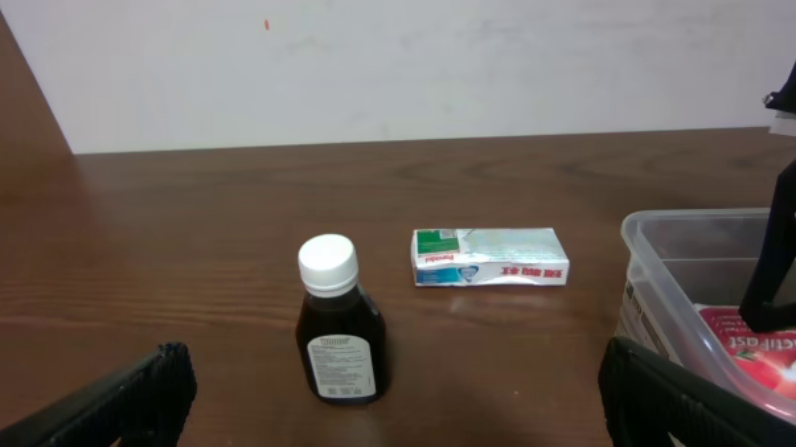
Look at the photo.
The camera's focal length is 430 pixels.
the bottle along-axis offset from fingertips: 10.9 cm.
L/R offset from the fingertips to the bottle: Left by 2.4 cm.
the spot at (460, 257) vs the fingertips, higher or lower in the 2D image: Higher.
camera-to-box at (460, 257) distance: 33.5 cm.
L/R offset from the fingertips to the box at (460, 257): Right by 5.8 cm.
